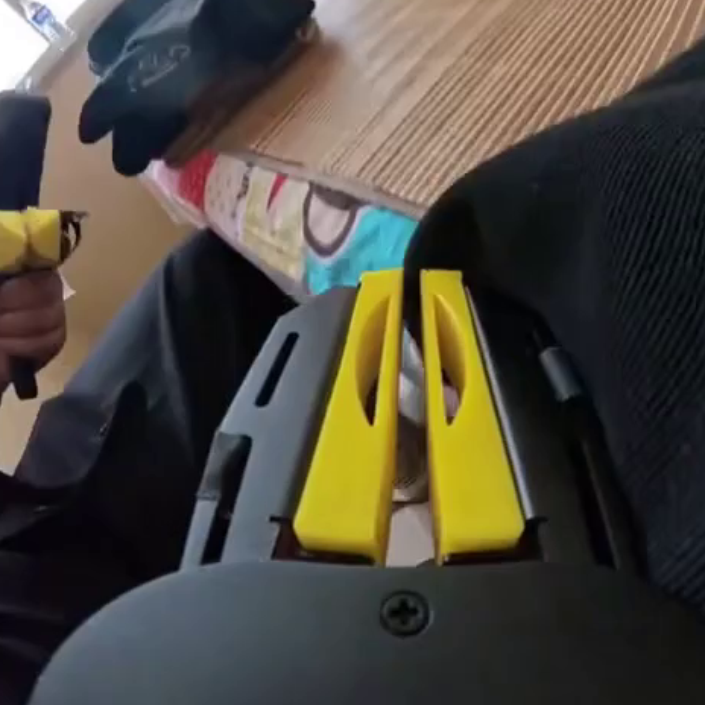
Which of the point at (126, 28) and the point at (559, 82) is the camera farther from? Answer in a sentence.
Comparing how far the point at (126, 28) and the point at (559, 82) are from the camera, the farther is the point at (126, 28).
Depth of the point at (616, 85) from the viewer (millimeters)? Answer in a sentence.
The point at (616, 85) lies at roughly 216 millimeters from the camera.
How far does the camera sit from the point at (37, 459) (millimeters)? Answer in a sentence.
The estimated depth of the point at (37, 459) from the camera is 374 millimeters.
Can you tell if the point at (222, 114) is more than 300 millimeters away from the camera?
yes
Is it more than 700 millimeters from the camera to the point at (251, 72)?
no
